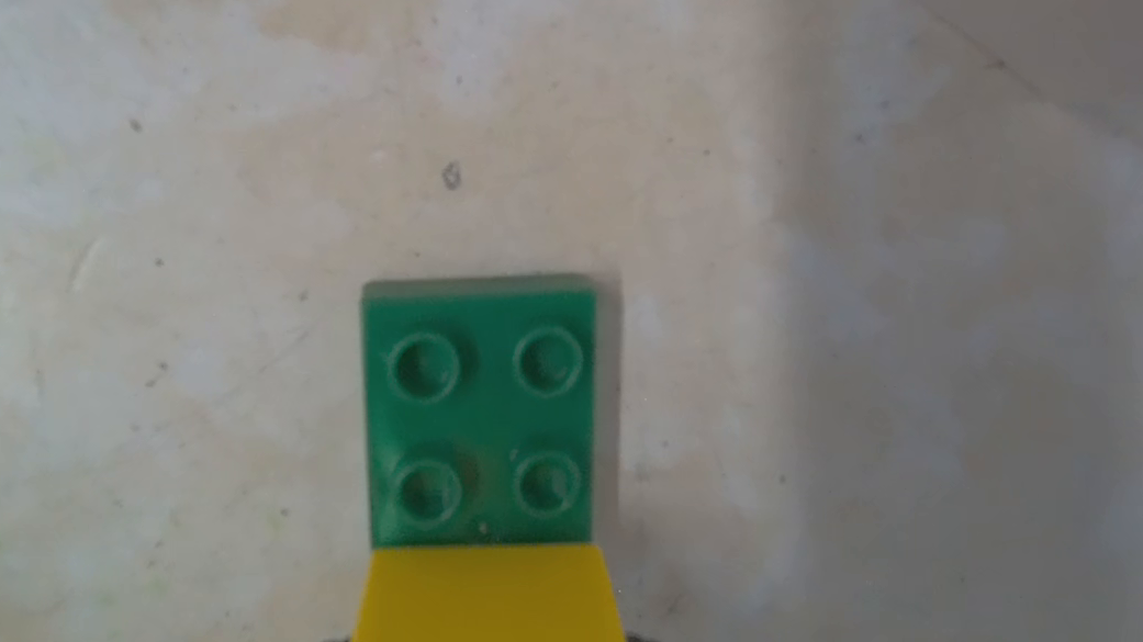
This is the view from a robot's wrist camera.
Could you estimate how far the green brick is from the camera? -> roughly 9 centimeters
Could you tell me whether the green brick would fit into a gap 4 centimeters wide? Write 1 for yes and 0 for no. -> 1
